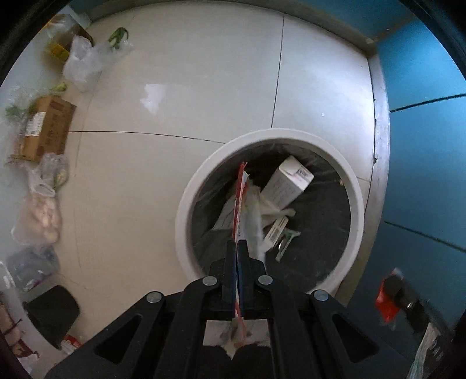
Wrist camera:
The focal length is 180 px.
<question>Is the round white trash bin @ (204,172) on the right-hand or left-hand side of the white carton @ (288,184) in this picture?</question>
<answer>left</answer>
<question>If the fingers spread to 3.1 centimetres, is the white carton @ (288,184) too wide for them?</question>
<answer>yes</answer>
